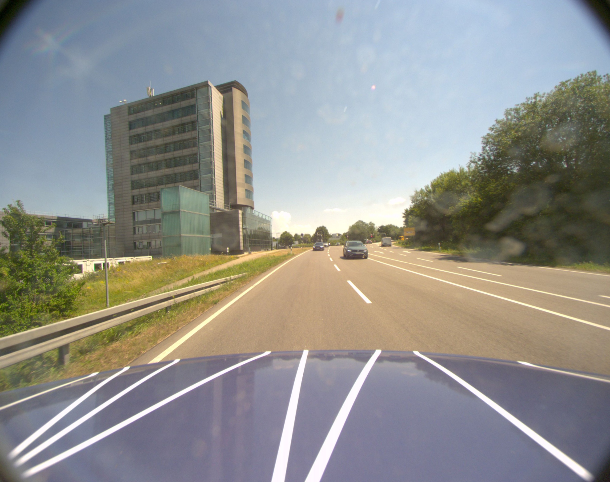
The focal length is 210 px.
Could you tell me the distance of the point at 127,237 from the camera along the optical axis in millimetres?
50284

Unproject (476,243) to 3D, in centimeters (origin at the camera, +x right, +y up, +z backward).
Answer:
(2045, 3, -2566)

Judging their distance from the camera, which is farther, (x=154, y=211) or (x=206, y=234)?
(x=154, y=211)

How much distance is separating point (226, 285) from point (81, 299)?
13.5 metres

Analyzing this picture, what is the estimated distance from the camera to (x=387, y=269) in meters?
12.3

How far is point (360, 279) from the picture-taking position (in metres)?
9.40

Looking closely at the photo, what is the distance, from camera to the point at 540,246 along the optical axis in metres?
17.1

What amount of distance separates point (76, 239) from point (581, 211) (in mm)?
86428

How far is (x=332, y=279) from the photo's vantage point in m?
9.43

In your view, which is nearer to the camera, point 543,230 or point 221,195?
point 543,230

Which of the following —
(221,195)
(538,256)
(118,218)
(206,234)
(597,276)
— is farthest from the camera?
(118,218)

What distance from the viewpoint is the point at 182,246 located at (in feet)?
95.8

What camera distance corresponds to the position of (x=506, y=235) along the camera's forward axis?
69.7ft

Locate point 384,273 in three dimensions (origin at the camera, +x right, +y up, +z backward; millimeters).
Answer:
(3985, -1519, -10833)

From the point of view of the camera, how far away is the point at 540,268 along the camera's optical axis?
450 inches

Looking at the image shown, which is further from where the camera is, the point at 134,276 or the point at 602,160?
the point at 134,276

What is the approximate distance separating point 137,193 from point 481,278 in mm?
63064

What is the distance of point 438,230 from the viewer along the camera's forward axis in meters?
39.0

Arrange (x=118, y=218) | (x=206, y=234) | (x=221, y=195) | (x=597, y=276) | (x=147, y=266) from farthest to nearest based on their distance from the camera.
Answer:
1. (x=118, y=218)
2. (x=221, y=195)
3. (x=206, y=234)
4. (x=147, y=266)
5. (x=597, y=276)

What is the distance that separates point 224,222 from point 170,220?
42.4ft

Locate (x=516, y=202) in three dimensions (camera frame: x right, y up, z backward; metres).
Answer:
(19.82, 3.86, -20.18)

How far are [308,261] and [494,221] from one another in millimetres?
20291

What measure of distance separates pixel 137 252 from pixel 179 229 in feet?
98.5
